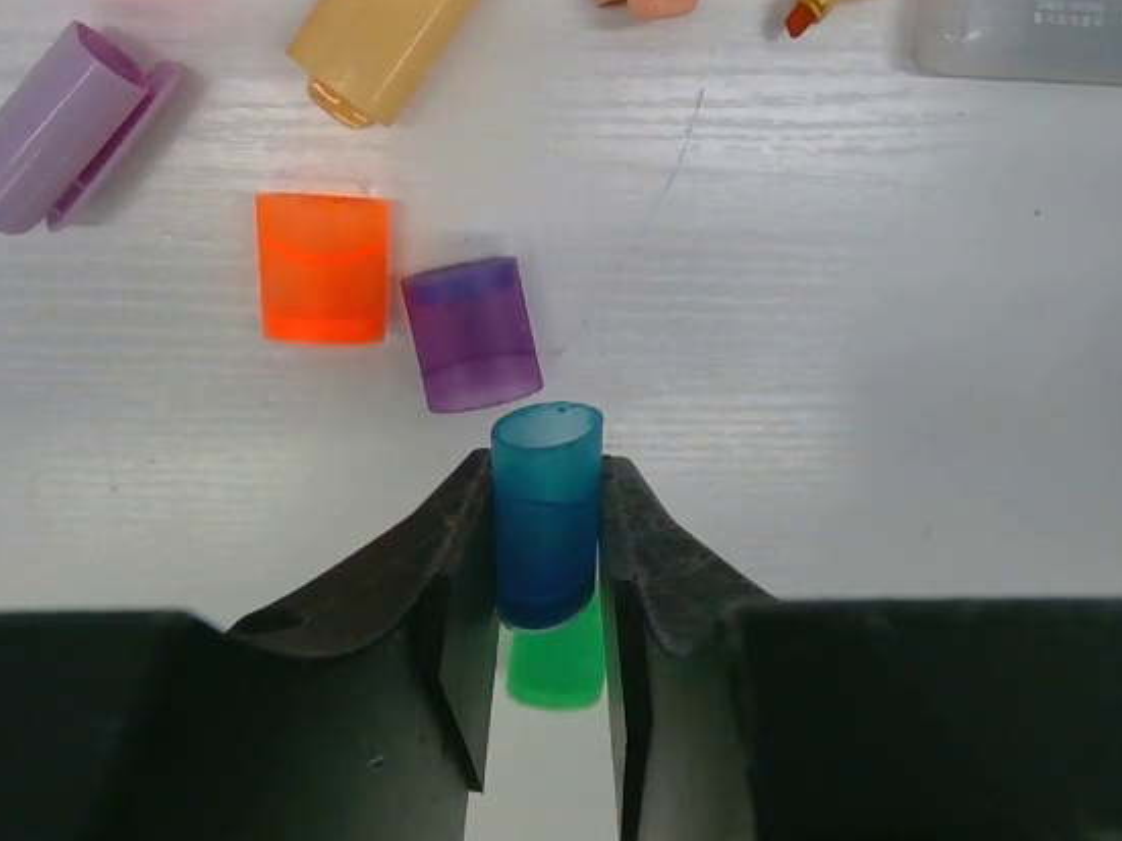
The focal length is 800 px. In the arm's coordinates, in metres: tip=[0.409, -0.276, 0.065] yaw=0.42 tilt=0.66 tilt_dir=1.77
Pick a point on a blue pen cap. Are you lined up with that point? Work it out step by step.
Blue pen cap: pixel (544, 444)
Where the gripper would land, going straight down: (552, 466)
Offset right in the image ≈ -0.003 m
Offset up in the image ≈ 0.011 m
Image right, in the arm's axes = (cos(yaw), sin(yaw)) = (cos(0.42), sin(0.42)) = (0.913, 0.408)
Image up, in the arm's axes = (-sin(yaw), cos(yaw)) = (-0.408, 0.913)
Move = offset right × image right + offset up × image up = -0.003 × (0.913, 0.408) + 0.011 × (-0.408, 0.913) = (-0.007, 0.009) m
Target = tip + move = (0.409, -0.276) + (-0.007, 0.009) = (0.402, -0.267) m
Length of the move = √((-0.007)² + 0.009²) = 0.011 m
Lined up (within 0.02 m)? 0.011 < 0.02, so yes
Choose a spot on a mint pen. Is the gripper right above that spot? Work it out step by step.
Mint pen: pixel (996, 21)
Where the gripper would land, going straight down: (552, 466)
Offset right in the image ≈ 0.103 m
Offset up in the image ≈ 0.086 m
Image right, in the arm's axes = (cos(yaw), sin(yaw)) = (cos(0.42), sin(0.42)) = (0.913, 0.408)
Image up, in the arm's axes = (-sin(yaw), cos(yaw)) = (-0.408, 0.913)
Move = offset right × image right + offset up × image up = 0.103 × (0.913, 0.408) + 0.086 × (-0.408, 0.913) = (0.059, 0.121) m
Target = tip + move = (0.409, -0.276) + (0.059, 0.121) = (0.468, -0.155) m
Length of the move = √(0.059² + 0.121²) = 0.135 m
Lined up (within 0.02 m)? 0.135 ≥ 0.02, so no
